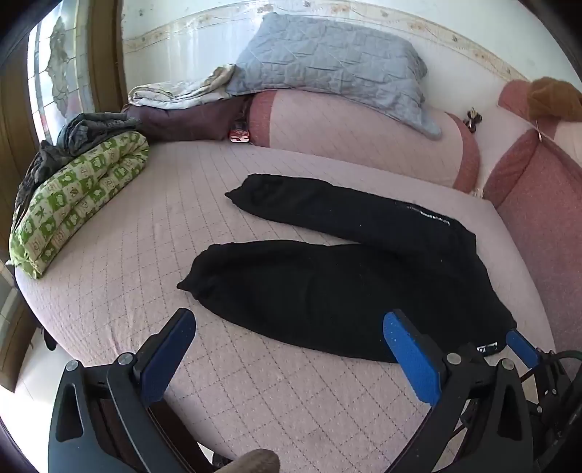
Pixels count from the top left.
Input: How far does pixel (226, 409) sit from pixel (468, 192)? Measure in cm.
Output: 84.2 centimeters
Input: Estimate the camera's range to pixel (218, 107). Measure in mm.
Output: 563 millimeters
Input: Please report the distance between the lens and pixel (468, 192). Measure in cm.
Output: 56.0 centimeters
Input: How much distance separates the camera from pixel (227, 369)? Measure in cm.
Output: 21.1 centimeters
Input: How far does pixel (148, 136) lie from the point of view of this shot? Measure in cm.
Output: 59.2 centimeters
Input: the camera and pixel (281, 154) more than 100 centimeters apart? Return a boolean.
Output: false
